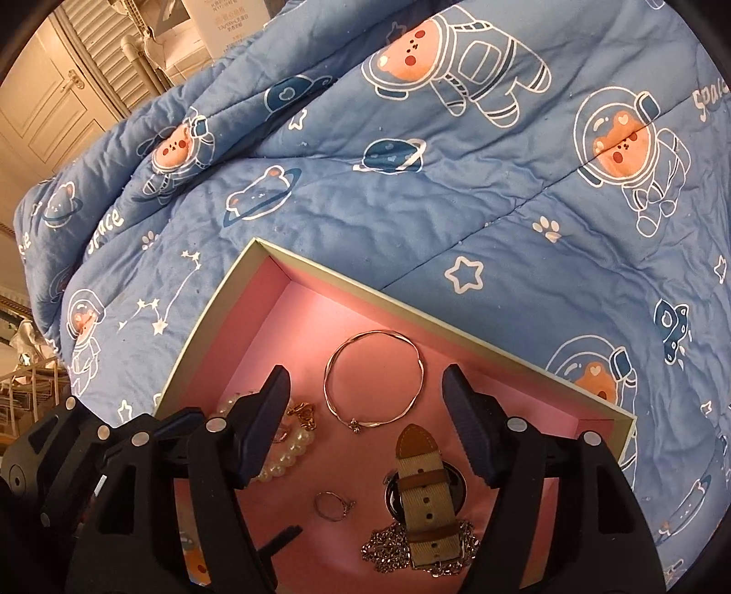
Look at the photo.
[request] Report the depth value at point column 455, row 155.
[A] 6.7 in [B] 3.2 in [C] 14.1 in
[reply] [A]
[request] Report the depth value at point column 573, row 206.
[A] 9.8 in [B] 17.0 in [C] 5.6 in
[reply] [C]
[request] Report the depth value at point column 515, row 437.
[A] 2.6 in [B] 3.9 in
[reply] [A]
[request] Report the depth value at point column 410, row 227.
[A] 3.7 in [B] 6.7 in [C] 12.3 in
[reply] [B]
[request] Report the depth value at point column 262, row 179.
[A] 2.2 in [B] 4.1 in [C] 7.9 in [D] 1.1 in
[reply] [C]
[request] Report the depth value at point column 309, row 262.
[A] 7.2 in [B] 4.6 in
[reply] [B]
